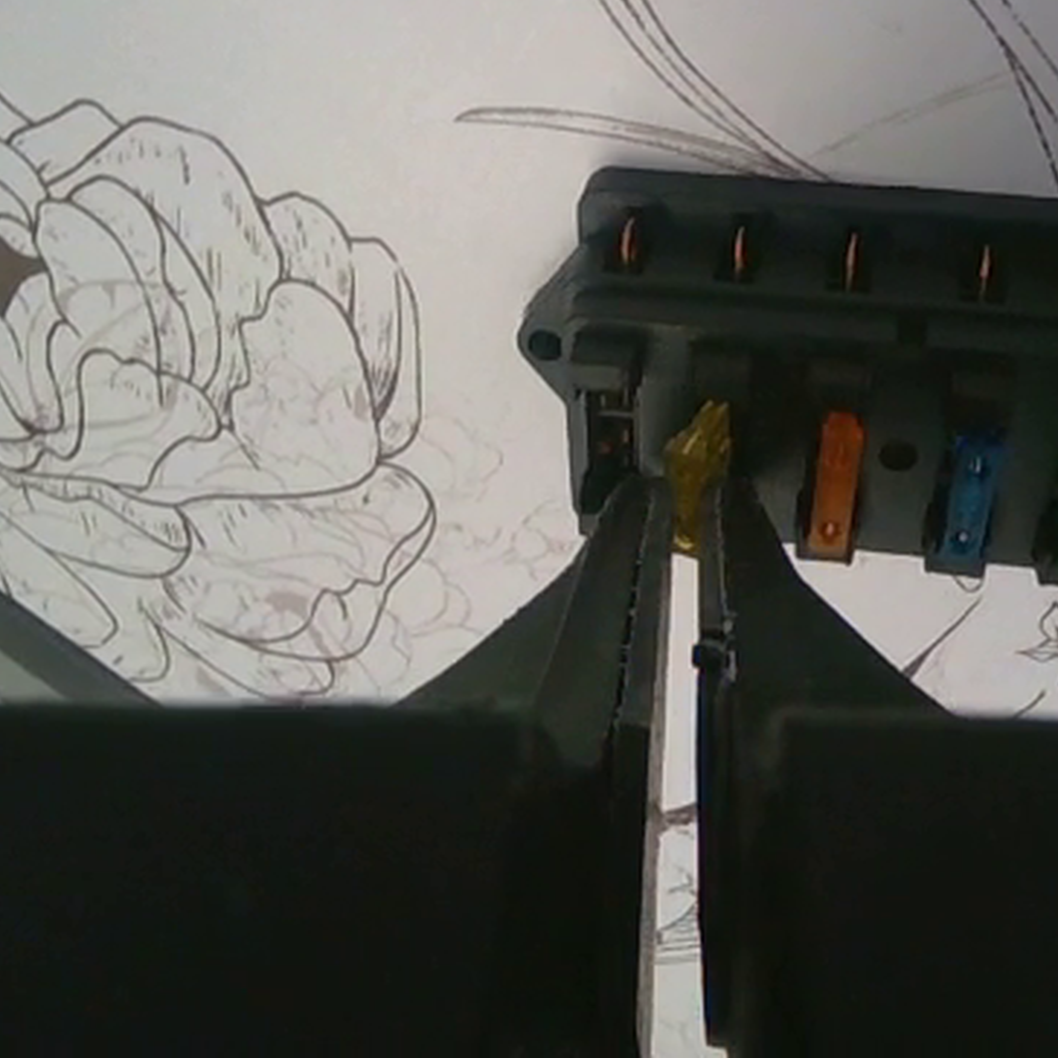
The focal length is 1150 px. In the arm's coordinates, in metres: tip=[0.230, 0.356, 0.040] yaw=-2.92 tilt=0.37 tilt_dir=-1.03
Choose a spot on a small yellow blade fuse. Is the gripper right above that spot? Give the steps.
Small yellow blade fuse: pixel (699, 454)
Spot straight below the gripper: (664, 465)
Offset right in the image ~ 0.006 m
Offset up in the image ~ 0.011 m
Image right, in the arm's axes = (cos(yaw), sin(yaw)) = (cos(-2.92), sin(-2.92)) = (-0.976, -0.220)
Image up, in the arm's axes = (-sin(yaw), cos(yaw)) = (0.220, -0.976)
Move = offset right * image right + offset up * image up = 0.006 * (-0.976, -0.220) + 0.011 * (0.220, -0.976) = (-0.003, -0.012) m
New position = tip + move = (0.230, 0.356) + (-0.003, -0.012) = (0.227, 0.344) m
Length of the move = sqrt((-0.003)**2 + (-0.012)**2) = 0.012 m
Lined up (within 0.02 m)? 0.012 < 0.02, so yes
